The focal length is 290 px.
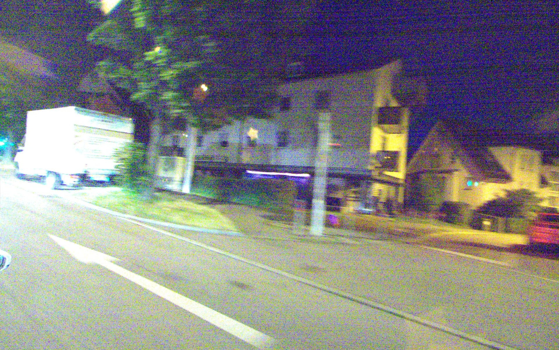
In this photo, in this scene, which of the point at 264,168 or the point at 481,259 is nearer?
the point at 481,259

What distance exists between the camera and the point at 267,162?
22.6 m

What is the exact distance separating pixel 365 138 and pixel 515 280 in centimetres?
1341

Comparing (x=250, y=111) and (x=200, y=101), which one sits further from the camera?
(x=250, y=111)

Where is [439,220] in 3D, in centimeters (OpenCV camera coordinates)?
(1084, 247, 1960)

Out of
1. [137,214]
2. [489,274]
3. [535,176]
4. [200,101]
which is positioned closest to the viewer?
[489,274]

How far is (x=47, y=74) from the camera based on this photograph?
59.2 ft

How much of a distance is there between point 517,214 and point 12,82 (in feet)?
129

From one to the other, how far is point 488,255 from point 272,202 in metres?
8.15

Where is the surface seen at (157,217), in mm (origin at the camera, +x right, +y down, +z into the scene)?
(-3209, 874, 7510)

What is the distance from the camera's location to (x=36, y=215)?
6.83 meters

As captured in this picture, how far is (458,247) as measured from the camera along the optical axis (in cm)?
970

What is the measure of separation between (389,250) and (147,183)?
770 cm

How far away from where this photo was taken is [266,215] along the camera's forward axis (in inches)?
427

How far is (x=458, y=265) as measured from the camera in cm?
655

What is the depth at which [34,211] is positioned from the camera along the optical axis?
23.7ft

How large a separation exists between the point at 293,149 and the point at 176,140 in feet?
46.7

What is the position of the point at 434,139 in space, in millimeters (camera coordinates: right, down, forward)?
(18518, -4970, 34582)

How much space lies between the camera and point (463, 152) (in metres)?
31.0

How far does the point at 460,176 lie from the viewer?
31095 millimetres

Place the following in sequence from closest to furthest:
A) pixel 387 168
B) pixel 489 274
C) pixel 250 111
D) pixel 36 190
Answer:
1. pixel 489 274
2. pixel 250 111
3. pixel 36 190
4. pixel 387 168

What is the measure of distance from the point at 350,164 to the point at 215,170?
490 inches

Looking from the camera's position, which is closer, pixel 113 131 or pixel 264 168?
pixel 113 131
